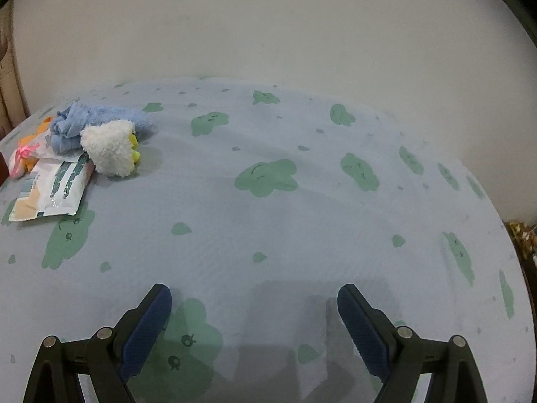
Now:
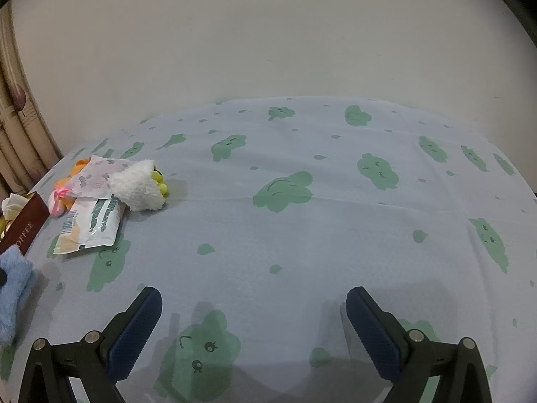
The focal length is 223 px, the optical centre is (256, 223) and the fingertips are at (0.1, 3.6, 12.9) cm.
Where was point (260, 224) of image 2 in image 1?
[242, 208]
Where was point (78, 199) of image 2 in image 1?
[41, 160]
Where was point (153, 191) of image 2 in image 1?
[125, 153]
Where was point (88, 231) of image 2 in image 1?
[49, 196]
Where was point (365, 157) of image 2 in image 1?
[349, 156]
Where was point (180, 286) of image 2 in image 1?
[150, 268]
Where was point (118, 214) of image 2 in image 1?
[84, 179]
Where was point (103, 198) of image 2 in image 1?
[69, 161]
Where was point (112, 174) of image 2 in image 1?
[85, 128]
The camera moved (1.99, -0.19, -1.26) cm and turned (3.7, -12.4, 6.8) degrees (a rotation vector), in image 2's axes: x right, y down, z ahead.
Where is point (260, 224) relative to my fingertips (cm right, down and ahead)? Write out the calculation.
In image 1: (242, 208)
Lens distortion: small
With the camera's turn undone = (242, 208) rotated by (-3.7, 12.4, -6.8) degrees = (290, 221)
Shift in x = 290 − 260 = 30 px
Pixels from centre = 290 − 256 = 34 px
Depth = (focal length × move right − pixels from centre × move ahead) / shift = (223 × 1.99 − 34 × (-1.26)) / 30 = (443.77 − (-42.84)) / 30 = 486.61 / 30 = 16.2 cm
Right of the camera = (x − centre x) × depth / focal length = (260 − 256) × 16.2 / 223 = 0.3 cm
Down from the camera = (y − centre y) × depth / focal length = (224 − 223) × 16.2 / 223 = 0.1 cm
Offset = (right, down, depth) − fingertips = (0.3, 0.1, 16.2) − (0.1, 3.6, 12.9) = (0.2, -3.5, 3.3) cm
Between the fingers? no
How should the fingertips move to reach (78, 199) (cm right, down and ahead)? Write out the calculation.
In image 1: (41, 160)
Lens distortion: too large to triangulate
Depth ≈ 19.6 cm
Right of the camera ≈ -20.7 cm
Down from the camera ≈ -2.8 cm
Offset = (right, down, depth) − fingertips = (-20.7, -2.8, 19.6) − (0.1, 3.6, 12.9) = (-20.8, -6.4, 6.7) cm
Between the fingers? no
